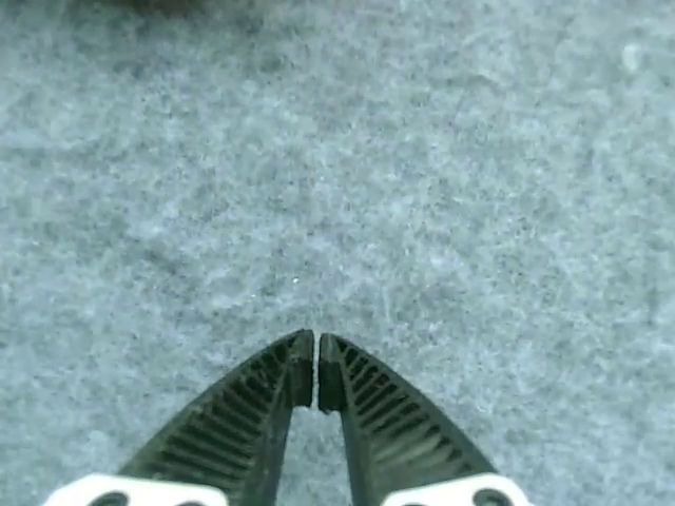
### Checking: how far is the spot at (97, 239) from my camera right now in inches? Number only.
5.6

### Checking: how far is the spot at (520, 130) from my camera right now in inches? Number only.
5.7

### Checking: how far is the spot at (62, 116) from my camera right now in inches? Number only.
5.9

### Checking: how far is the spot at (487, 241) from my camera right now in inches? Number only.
5.5

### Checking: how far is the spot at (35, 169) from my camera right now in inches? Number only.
5.8

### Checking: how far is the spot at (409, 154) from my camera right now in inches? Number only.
5.7

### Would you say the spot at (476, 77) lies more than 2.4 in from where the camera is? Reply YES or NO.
YES

